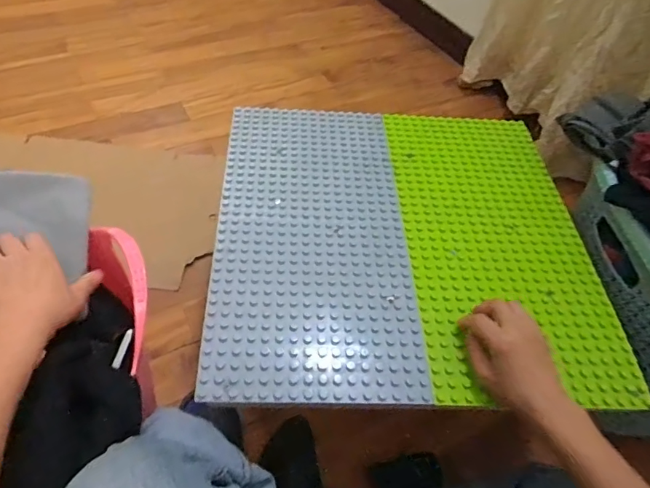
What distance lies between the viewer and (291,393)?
509 millimetres

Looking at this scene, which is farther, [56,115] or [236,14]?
[236,14]

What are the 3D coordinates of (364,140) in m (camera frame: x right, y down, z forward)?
(0.064, -0.169, 0.786)

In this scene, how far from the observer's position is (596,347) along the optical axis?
0.584 meters

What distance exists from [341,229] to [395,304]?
13.1cm

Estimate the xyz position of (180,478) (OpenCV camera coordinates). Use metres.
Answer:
(-0.098, 0.159, 0.319)

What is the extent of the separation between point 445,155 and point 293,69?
829 mm

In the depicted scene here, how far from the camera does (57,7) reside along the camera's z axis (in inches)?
58.87

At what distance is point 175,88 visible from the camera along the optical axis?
4.413ft

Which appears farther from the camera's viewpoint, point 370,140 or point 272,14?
point 272,14

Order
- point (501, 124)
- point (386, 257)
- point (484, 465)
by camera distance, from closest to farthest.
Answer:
point (386, 257) → point (484, 465) → point (501, 124)

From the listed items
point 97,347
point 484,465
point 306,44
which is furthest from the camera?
point 306,44

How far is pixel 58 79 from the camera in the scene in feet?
4.164

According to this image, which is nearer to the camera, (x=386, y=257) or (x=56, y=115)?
(x=386, y=257)

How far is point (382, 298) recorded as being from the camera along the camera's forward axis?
0.594 m

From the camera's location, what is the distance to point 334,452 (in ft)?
2.417

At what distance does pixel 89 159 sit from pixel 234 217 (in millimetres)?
657

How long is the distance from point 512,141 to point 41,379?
75.7 centimetres

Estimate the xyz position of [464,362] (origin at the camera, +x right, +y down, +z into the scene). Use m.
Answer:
(0.159, 0.135, 0.550)

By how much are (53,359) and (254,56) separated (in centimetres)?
125.0

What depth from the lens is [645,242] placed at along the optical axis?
2.062 ft

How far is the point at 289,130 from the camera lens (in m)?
0.778

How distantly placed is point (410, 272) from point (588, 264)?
0.253 meters
